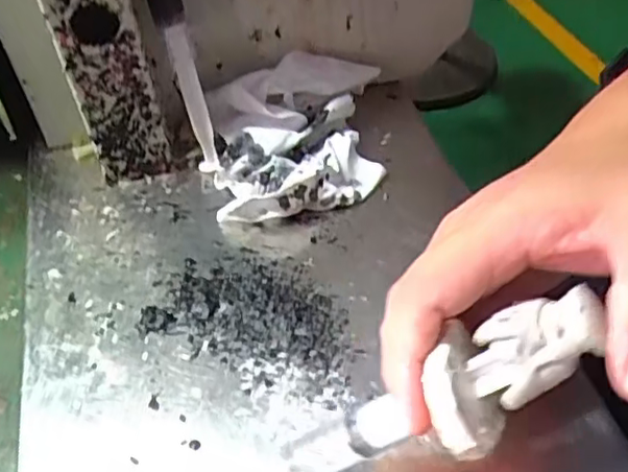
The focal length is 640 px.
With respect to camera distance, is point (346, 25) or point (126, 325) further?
point (346, 25)

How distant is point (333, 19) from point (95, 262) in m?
0.19

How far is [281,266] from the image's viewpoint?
0.32 meters

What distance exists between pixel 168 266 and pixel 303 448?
0.381ft

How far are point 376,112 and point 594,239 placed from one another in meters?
0.21

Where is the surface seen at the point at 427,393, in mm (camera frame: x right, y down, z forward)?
(33, 46, 190)

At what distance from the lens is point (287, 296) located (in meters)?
0.30

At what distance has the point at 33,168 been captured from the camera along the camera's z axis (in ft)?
1.24

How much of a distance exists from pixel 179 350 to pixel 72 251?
8.8 cm

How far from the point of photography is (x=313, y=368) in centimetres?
28.0

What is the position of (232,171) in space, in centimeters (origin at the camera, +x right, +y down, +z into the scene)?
(-4.4, -3.5, 35.0)

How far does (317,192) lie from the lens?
336 mm

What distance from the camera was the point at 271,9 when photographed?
35.3cm

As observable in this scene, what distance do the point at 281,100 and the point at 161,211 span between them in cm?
9.1

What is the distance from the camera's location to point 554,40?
1.63 metres

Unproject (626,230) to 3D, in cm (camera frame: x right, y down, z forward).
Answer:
(9.5, -0.2, 19.5)

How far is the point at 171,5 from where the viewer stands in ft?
1.05

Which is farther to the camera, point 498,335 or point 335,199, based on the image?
point 335,199

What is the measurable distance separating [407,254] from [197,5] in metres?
0.17

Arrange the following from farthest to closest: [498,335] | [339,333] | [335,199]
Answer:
[335,199] > [339,333] > [498,335]

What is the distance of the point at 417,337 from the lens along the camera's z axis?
0.20 meters

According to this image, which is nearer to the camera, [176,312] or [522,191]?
[522,191]

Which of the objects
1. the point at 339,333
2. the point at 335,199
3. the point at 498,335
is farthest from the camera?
the point at 335,199
